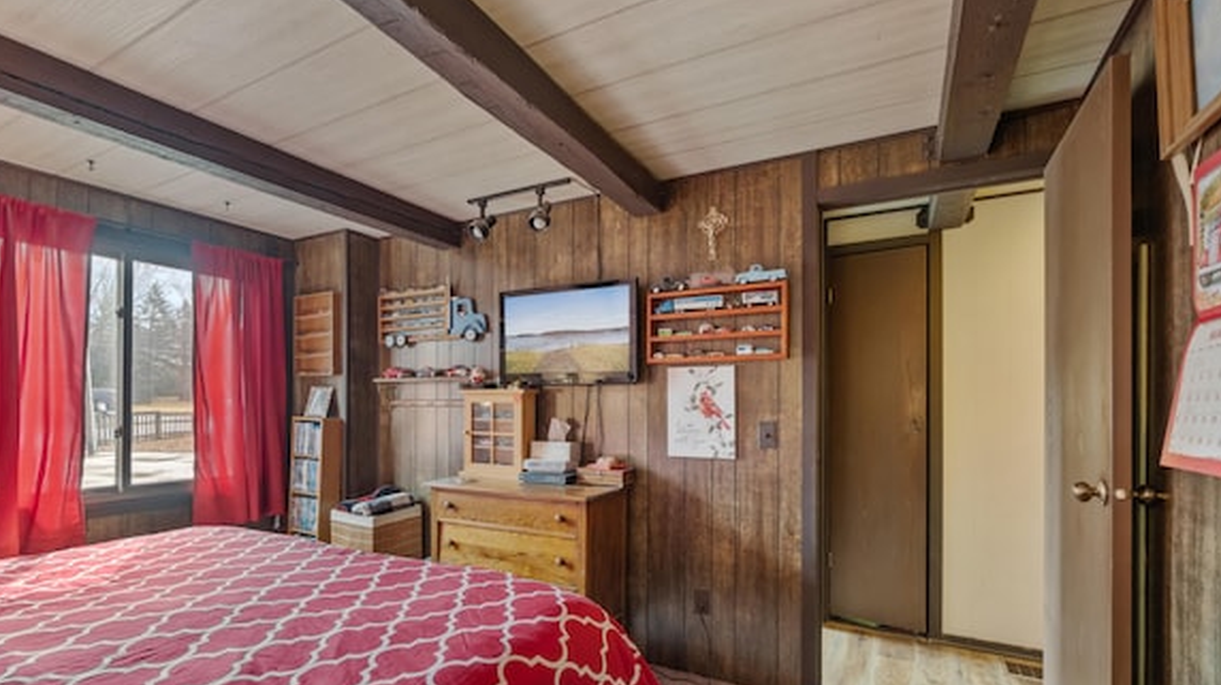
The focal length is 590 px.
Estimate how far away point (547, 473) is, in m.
2.857
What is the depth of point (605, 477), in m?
2.826
